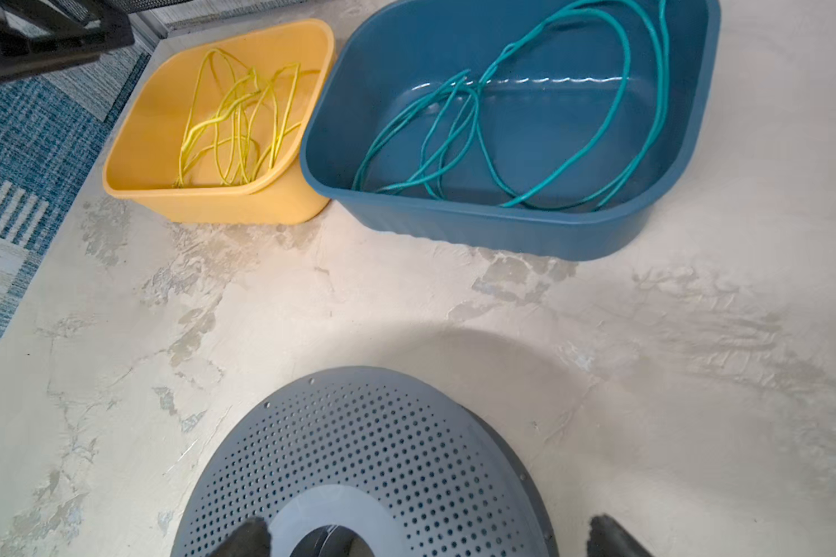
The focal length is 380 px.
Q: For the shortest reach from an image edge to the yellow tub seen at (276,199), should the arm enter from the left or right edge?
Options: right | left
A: left
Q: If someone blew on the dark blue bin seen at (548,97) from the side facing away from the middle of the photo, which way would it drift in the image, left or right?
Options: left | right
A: left
